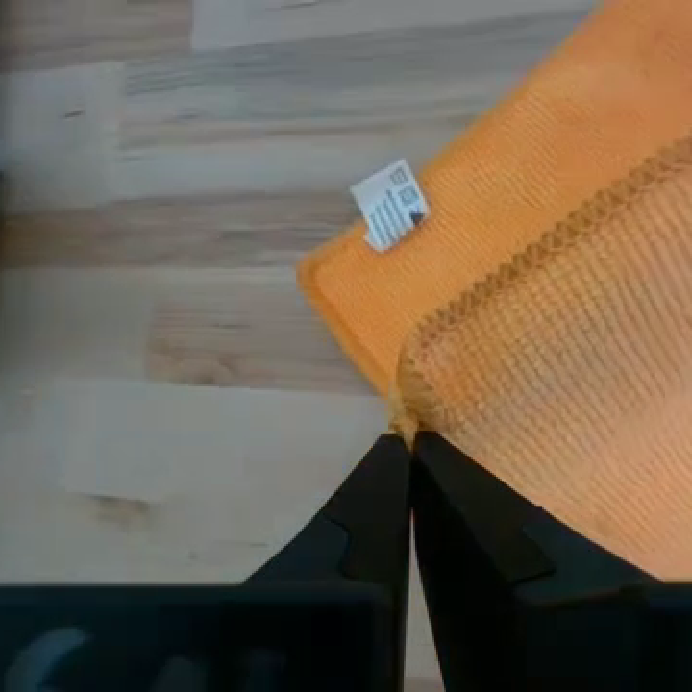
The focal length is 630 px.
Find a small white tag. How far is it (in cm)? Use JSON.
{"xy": [391, 206], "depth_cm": 21.4}
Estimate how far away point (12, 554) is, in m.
0.25
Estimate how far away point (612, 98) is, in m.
0.20
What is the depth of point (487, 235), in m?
0.21
